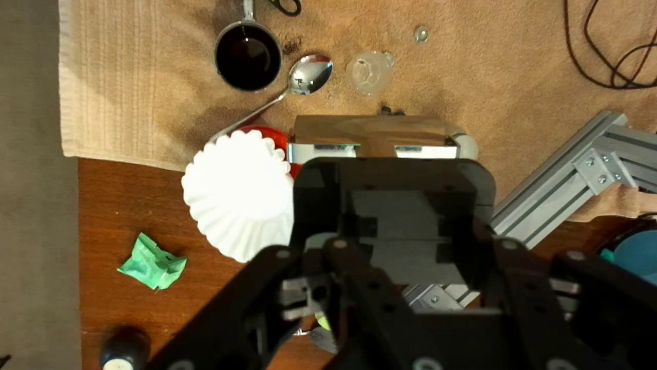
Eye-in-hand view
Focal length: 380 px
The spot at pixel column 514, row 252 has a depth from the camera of 121mm.
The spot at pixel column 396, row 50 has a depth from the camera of 504mm.
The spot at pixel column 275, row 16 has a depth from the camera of 465mm.
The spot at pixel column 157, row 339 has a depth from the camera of 594mm.
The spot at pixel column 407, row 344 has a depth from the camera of 74mm.
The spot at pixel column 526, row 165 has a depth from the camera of 593mm.
